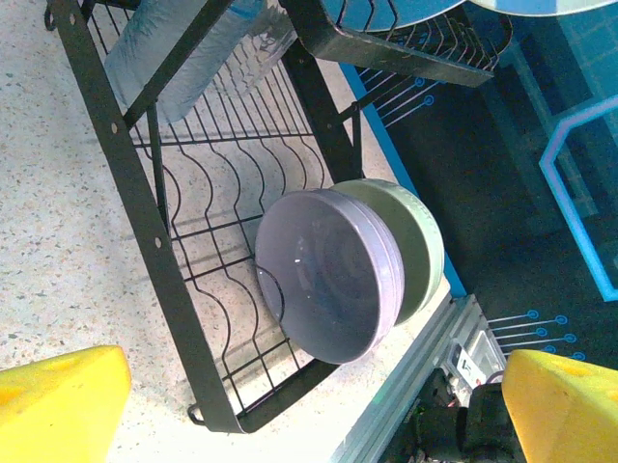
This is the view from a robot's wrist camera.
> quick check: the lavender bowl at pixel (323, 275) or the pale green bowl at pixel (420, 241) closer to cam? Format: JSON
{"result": "pale green bowl"}
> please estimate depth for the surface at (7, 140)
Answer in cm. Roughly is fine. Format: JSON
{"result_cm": 29}
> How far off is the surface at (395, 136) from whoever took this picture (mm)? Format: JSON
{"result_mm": 720}
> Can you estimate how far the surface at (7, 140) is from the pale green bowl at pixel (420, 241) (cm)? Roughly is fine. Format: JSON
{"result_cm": 34}
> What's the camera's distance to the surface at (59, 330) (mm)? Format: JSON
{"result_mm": 269}
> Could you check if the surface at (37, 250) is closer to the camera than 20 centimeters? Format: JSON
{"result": false}
